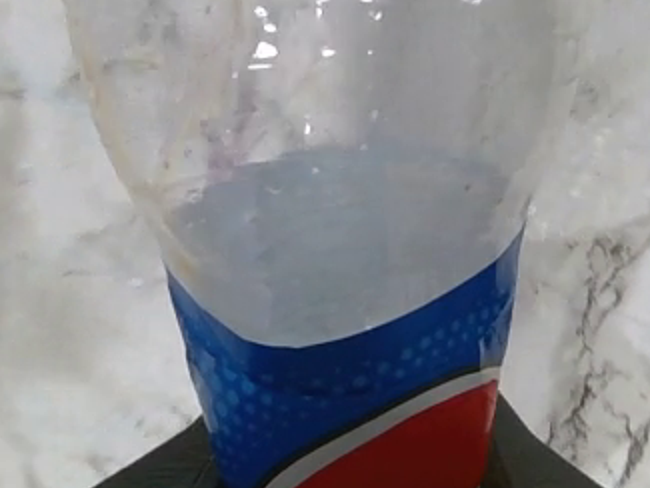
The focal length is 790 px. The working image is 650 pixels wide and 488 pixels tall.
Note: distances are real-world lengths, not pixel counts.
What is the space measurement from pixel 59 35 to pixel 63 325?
75 millimetres

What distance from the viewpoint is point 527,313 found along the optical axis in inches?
7.67

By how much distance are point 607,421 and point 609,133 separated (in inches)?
3.09

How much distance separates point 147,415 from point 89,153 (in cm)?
7.4

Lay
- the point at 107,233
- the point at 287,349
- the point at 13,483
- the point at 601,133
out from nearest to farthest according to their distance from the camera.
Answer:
1. the point at 287,349
2. the point at 601,133
3. the point at 107,233
4. the point at 13,483

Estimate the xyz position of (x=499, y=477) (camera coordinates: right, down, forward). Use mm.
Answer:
(21, 28, 93)

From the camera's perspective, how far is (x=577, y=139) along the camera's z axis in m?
0.178

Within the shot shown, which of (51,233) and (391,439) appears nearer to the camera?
(391,439)

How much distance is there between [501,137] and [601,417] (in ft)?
0.267

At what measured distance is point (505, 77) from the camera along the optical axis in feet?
0.593

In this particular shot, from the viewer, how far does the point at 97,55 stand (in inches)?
7.38

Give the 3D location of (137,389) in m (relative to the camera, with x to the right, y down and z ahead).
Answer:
(-0.051, 0.040, 0.218)

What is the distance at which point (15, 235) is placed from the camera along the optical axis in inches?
8.14

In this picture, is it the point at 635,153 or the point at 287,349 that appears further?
the point at 635,153

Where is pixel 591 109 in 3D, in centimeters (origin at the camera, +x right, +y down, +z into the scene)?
(6.1, -3.1, 17.6)

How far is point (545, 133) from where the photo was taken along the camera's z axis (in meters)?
0.179

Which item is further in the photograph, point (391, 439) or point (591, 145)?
point (591, 145)

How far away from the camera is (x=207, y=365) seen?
0.280 feet

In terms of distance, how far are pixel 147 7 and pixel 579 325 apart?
0.130m

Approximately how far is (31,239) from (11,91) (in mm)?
37

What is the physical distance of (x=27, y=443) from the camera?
230 mm

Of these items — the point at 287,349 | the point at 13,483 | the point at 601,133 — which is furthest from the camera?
the point at 13,483

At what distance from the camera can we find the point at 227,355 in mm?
83
